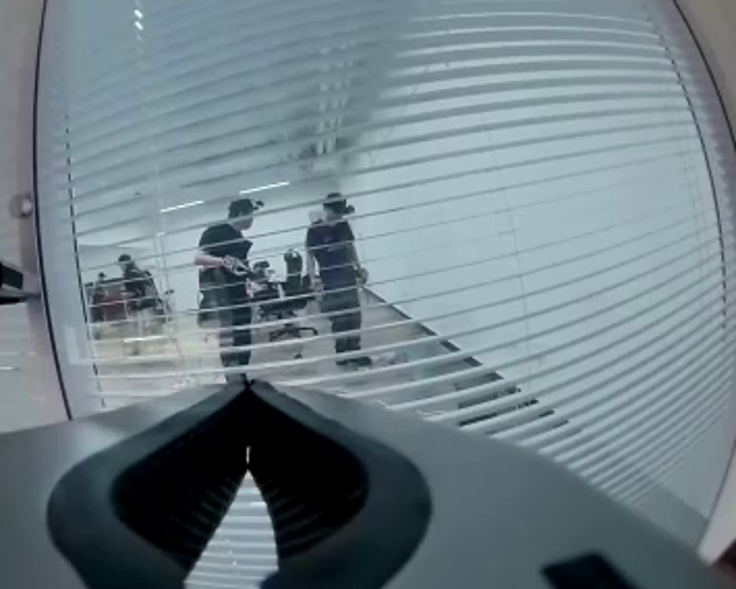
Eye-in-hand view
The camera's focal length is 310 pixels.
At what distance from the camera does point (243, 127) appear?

0.268 m

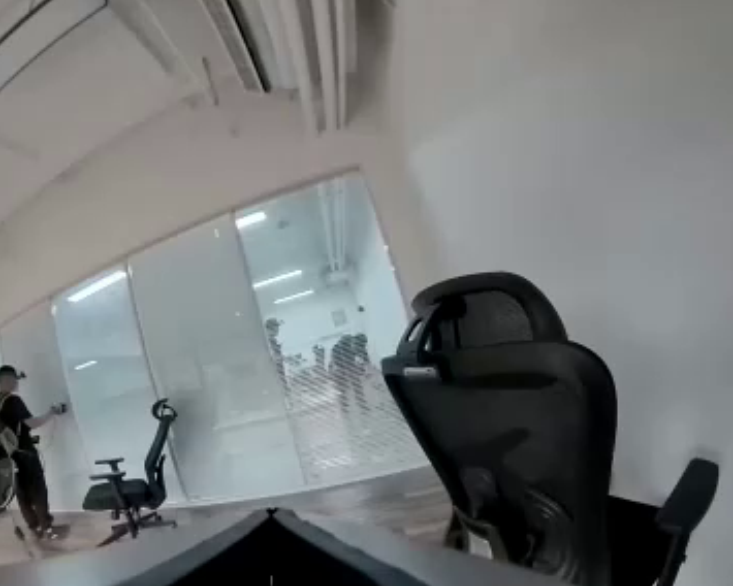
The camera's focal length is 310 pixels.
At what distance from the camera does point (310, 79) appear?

1.982 m

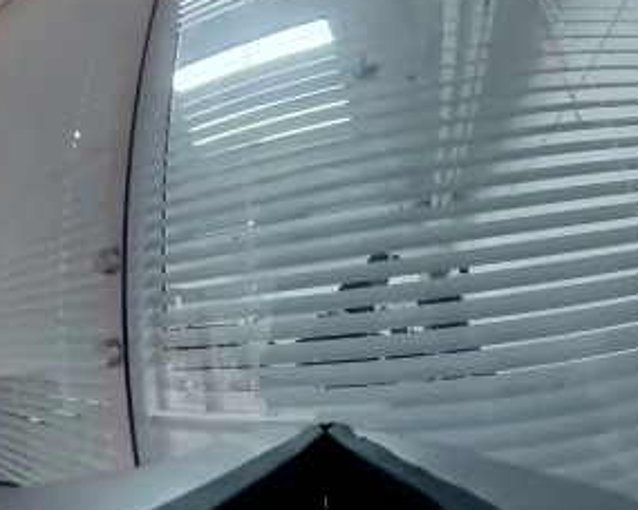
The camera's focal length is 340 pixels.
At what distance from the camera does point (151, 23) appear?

0.453 m

